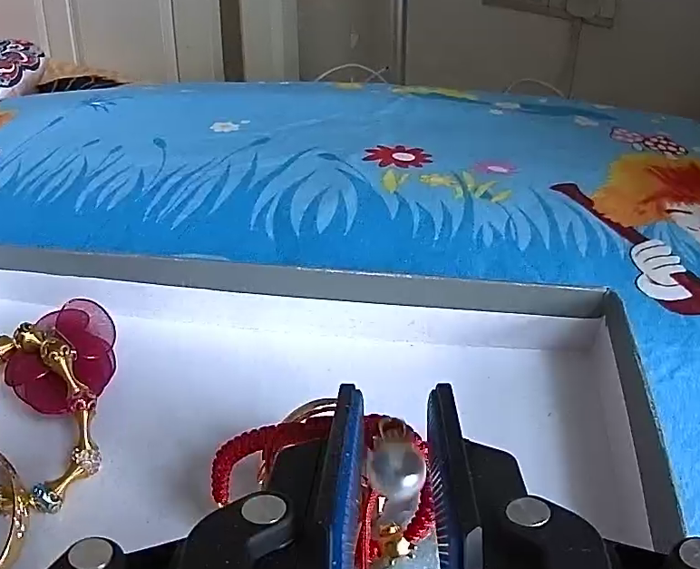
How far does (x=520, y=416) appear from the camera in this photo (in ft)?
0.60

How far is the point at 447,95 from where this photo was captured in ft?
1.36

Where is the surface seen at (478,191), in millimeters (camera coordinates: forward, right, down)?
(304, 71, -52)

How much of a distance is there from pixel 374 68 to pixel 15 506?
2.385ft

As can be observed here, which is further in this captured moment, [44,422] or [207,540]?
[44,422]

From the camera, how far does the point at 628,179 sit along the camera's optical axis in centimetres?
31.8

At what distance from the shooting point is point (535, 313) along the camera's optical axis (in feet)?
0.64

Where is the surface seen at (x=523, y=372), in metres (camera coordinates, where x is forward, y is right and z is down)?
(0.196, 0.063, 0.033)

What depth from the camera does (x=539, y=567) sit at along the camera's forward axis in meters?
0.07

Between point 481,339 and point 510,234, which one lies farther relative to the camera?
point 510,234

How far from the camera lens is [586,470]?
0.16 m

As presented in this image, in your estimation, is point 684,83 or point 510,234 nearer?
point 510,234

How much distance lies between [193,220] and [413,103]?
0.20 metres

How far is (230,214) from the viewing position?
0.29m

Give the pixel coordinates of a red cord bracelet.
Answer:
(245, 458)

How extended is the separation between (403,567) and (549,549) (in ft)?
0.25

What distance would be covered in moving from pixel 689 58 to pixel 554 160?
17.79 inches

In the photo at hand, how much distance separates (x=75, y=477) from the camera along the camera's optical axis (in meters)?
0.16
